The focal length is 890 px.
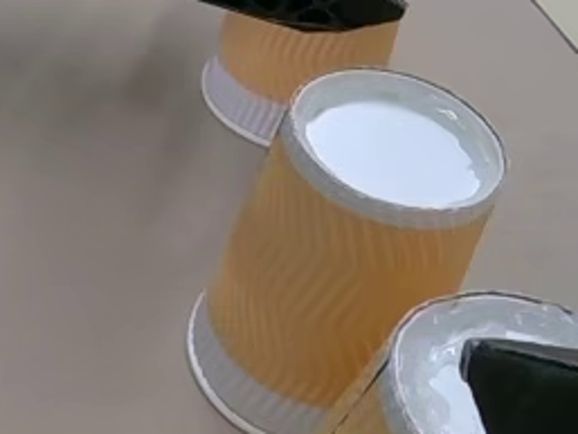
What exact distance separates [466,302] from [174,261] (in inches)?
4.86

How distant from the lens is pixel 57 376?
0.24 m

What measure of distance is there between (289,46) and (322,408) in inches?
5.21

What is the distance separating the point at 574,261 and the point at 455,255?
13.4 centimetres

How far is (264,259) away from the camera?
22.8cm

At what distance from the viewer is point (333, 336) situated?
0.731ft

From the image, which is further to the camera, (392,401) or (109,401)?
(109,401)

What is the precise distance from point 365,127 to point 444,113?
23mm

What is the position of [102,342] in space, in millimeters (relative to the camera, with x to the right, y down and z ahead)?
(-55, 37, 256)

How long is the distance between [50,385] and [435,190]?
4.53 inches

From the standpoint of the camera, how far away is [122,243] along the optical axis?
287 mm

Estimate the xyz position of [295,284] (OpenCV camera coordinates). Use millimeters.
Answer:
(1, 17, 221)

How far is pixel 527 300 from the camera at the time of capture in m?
0.19

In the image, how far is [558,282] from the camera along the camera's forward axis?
12.95 inches

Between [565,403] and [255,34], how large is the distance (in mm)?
247

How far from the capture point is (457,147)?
0.751ft

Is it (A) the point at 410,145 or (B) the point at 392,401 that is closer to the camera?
(B) the point at 392,401

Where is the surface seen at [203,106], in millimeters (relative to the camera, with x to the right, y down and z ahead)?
(-34, -43, 356)

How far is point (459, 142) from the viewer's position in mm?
231

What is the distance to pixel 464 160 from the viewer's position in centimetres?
22.5
